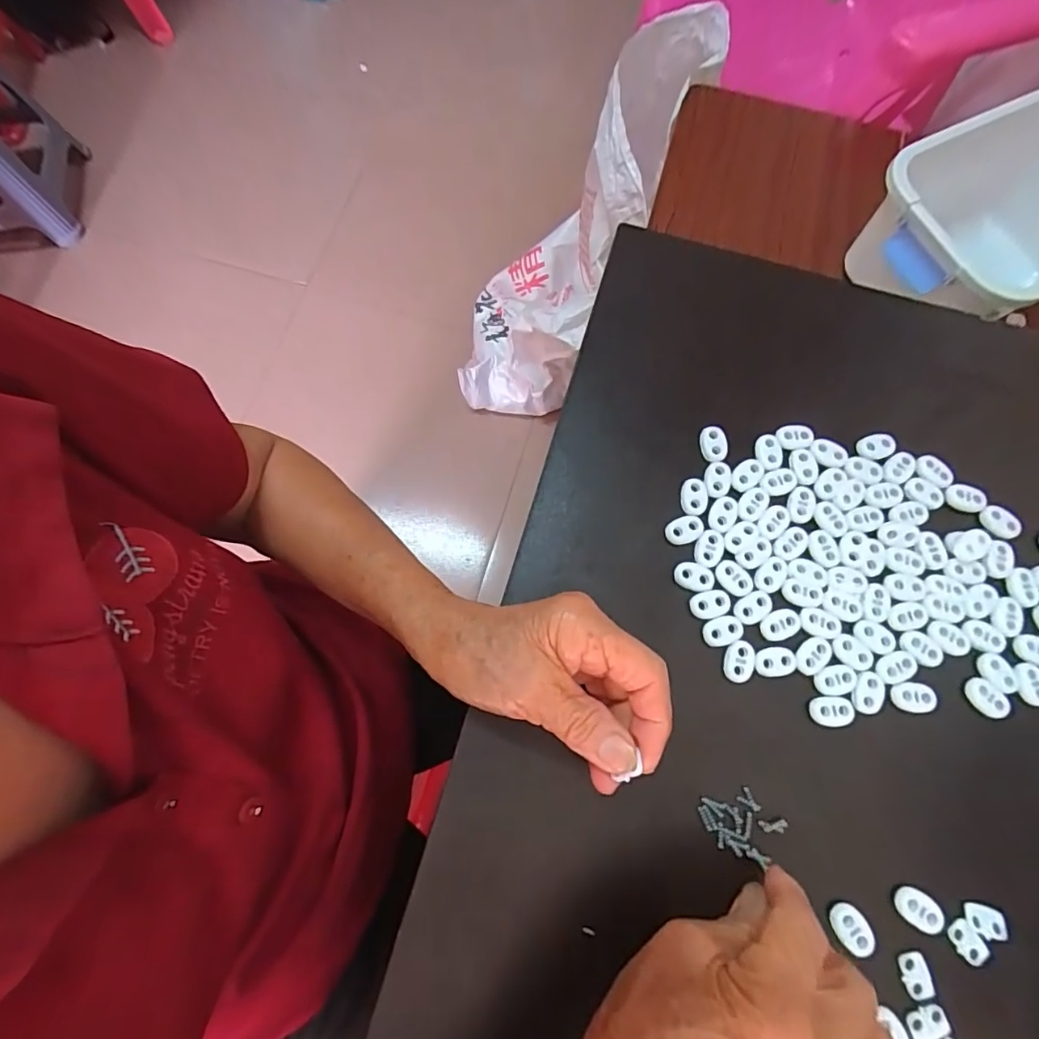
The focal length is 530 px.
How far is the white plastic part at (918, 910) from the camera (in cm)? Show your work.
Opposite edges: (894, 892), (944, 927)
Actual size ≈ 3.0 cm
Size in pixels = √((944 − 894)² + (927 − 892)²) = 61 px
Distance = focal length × actual size / size in pixels = 530 × 3.0 / 61 = 26.1 cm
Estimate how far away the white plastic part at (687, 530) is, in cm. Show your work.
Opposite edges: (664, 530), (704, 530)
Actual size ≈ 2.3 cm
Size in pixels = 704 − 664 = 40 px
Distance = focal length × actual size / size in pixels = 530 × 2.3 / 40 = 30.5 cm
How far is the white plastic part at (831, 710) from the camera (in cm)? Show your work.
Opposite edges: (808, 712), (855, 712)
Actual size ≈ 2.5 cm
Size in pixels = 855 − 808 = 47 px
Distance = focal length × actual size / size in pixels = 530 × 2.5 / 47 = 28.2 cm
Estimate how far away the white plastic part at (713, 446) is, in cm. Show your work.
Opposite edges: (713, 425), (713, 463)
Actual size ≈ 2.3 cm
Size in pixels = 463 − 425 = 38 px
Distance = focal length × actual size / size in pixels = 530 × 2.3 / 38 = 32.1 cm
